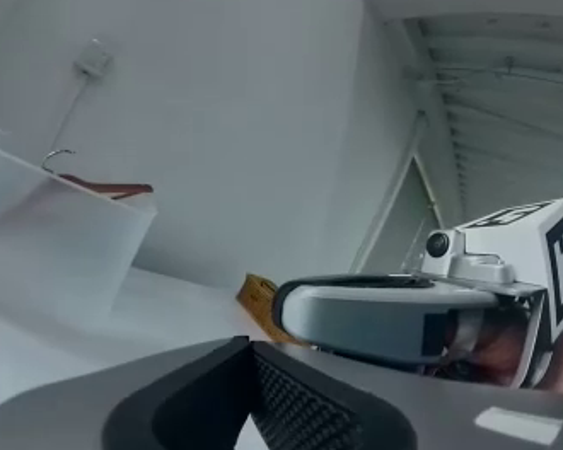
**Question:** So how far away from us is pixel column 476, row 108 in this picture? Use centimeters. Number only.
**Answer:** 186

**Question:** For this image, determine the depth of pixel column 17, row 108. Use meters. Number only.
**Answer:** 0.45

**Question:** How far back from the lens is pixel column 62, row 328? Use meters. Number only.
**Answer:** 0.33

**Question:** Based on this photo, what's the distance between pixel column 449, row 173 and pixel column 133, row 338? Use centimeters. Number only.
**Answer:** 357

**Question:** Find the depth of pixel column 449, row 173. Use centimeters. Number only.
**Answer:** 294

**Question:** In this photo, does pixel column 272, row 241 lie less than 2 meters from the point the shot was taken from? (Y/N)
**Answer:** Y

